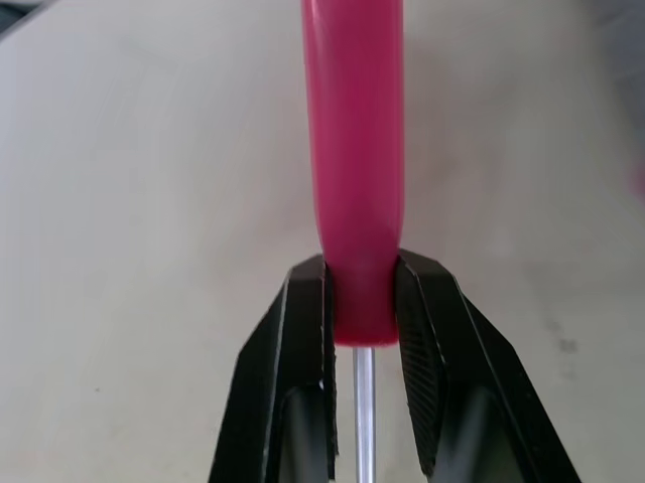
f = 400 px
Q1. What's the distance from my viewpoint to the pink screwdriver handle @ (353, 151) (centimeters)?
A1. 7.9 cm

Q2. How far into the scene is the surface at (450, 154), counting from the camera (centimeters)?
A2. 9.8 cm

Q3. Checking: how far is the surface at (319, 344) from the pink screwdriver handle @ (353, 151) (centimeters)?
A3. 3.9 cm

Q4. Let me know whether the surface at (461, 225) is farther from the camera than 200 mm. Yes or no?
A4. no

